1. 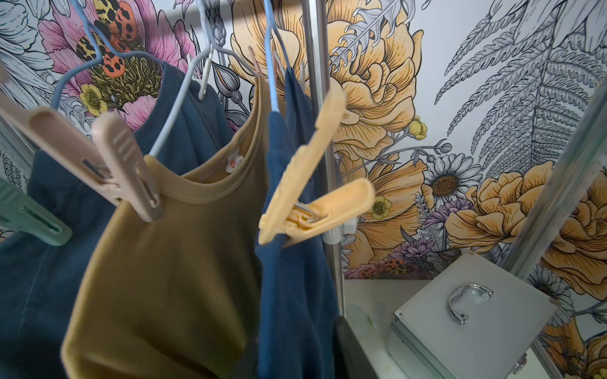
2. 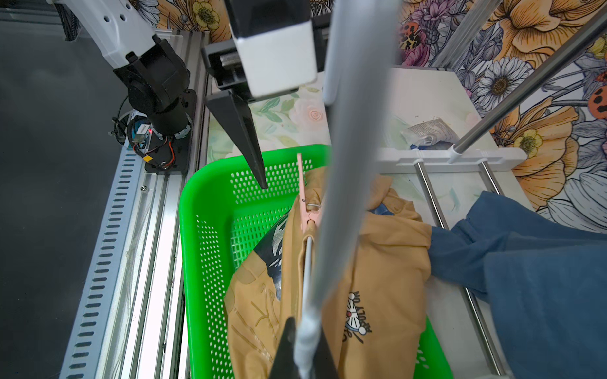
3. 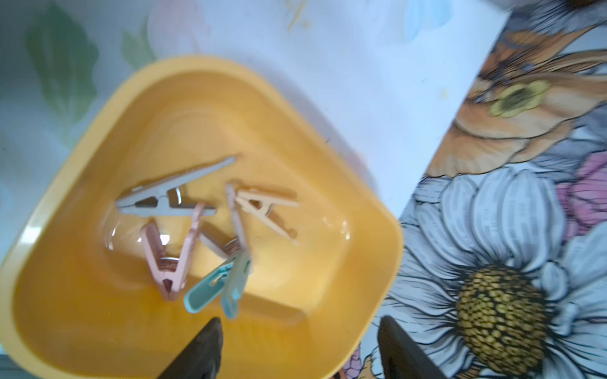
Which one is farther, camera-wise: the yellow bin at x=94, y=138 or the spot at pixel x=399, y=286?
the spot at pixel x=399, y=286

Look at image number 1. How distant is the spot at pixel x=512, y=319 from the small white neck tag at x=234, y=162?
52 centimeters

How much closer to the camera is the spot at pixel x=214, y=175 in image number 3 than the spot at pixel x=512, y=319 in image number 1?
21 centimeters

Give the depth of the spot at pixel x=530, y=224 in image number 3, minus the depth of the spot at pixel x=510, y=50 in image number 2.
-31 centimeters

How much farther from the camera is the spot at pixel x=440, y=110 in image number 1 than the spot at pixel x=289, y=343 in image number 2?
34 centimeters

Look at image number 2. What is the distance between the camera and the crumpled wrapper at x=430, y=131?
50 centimeters

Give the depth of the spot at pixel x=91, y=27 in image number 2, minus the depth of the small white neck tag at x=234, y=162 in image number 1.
5 centimeters

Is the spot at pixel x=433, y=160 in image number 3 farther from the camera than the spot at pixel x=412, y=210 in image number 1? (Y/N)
N

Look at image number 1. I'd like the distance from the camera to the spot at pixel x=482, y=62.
37 centimeters

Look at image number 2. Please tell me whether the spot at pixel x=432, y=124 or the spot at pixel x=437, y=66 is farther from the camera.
the spot at pixel x=437, y=66

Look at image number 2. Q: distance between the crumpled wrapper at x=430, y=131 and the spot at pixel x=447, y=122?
13 centimeters

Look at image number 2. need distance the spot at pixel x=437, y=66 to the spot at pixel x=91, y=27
86 centimeters

